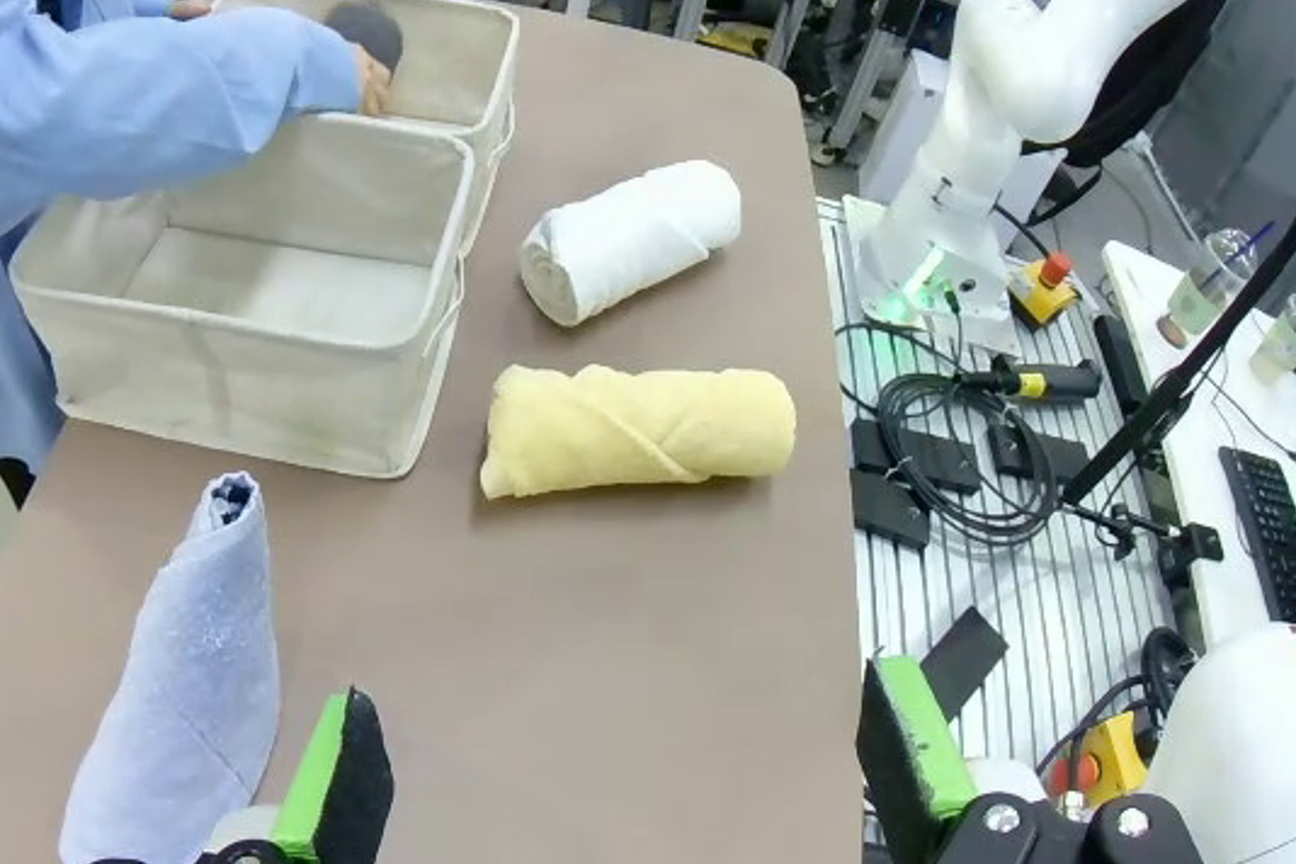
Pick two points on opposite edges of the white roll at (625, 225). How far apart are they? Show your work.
Real span ≈ 8.5 cm
Edge pixels: (608, 190), (654, 282)
Span in pixels = sqrt((654 - 608)^2 + (282 - 190)^2) = 103 px
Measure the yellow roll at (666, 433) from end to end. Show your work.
Real span ≈ 21.6 cm
Edge pixels: (489, 433), (794, 433)
Span in pixels = 794 - 489 = 305 px
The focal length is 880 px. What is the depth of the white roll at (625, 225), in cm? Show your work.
Distance = focal length * real span / span in pixels = 880 * 8.5 / 103 = 72.6 cm
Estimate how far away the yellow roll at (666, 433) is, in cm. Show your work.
Distance = focal length * real span / span in pixels = 880 * 21.6 / 305 = 62.3 cm
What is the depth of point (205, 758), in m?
0.42
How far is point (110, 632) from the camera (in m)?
0.51
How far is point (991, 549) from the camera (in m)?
0.84
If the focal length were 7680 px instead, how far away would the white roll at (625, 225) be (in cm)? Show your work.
Distance = focal length * real span / span in pixels = 7680 * 8.5 / 103 = 633.8 cm
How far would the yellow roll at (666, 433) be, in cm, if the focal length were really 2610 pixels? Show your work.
Distance = focal length * real span / span in pixels = 2610 * 21.6 / 305 = 184.8 cm
